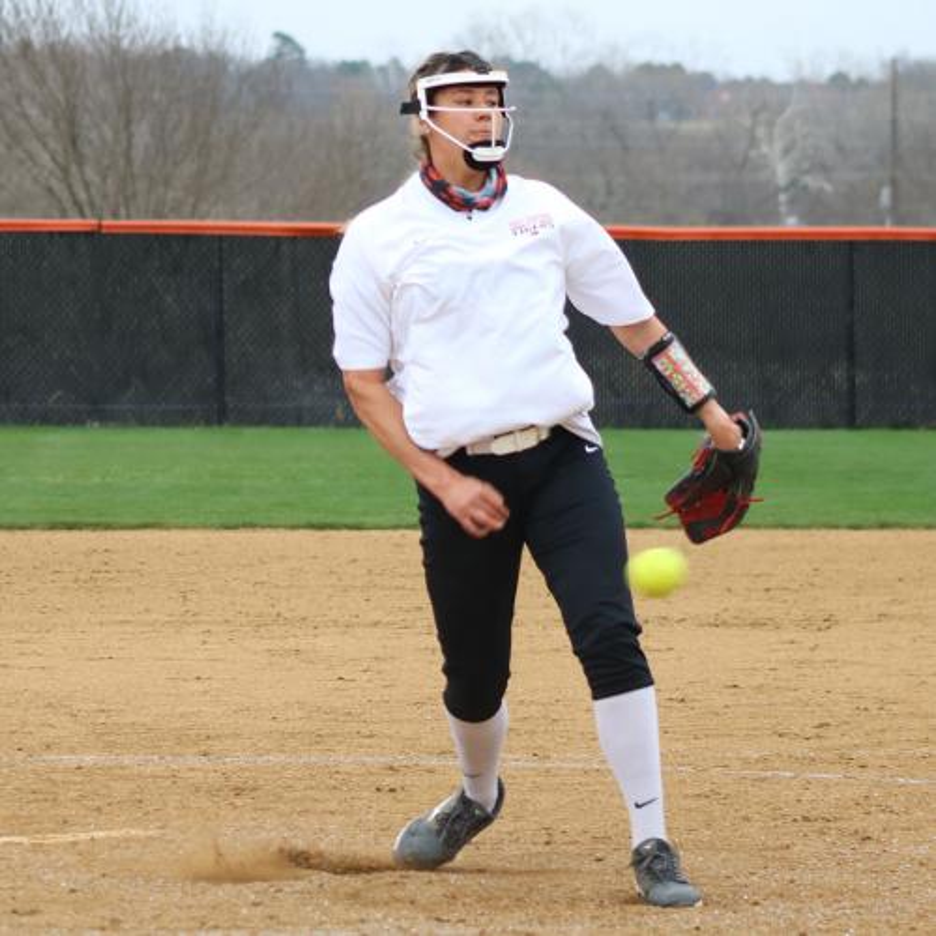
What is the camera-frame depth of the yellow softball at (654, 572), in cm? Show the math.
Opposite edges: (627, 572), (688, 572)
Physical span across the view ~ 15.9 cm
Span in the image = 688 - 627 = 61 px
Focal length ~ 4100 px
Depth = focal length * physical span / span in the image = 4100 * 15.9 / 61 = 1068.7 cm
